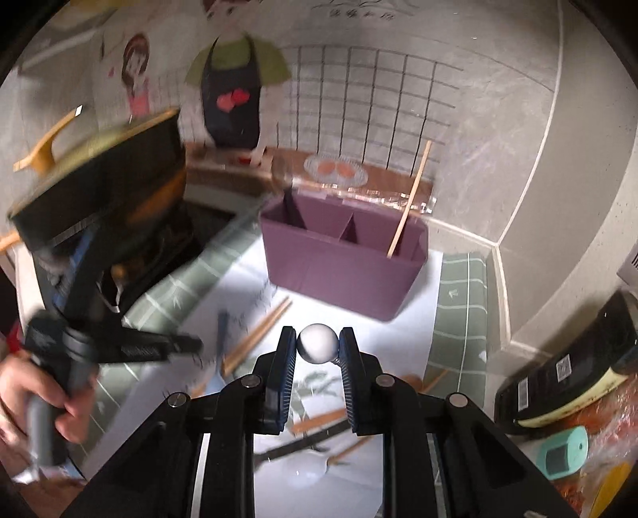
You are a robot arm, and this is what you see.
Prompt: How far from the camera would you say the purple divided box at [342, 255] is?
Response: 0.254 meters

Prompt: Guess how far point [236, 312] is from the lens.
Response: 0.306 meters

Prompt: Please report the distance between the lens and point [512, 186].
Response: 0.273 meters

Prompt: Estimate the distance from the camera to the green grid tablecloth at [462, 303].
Response: 0.311 meters

Prompt: Work out whether point [426, 359] or point [112, 213] is the more distant one.
Response: Point [426, 359]

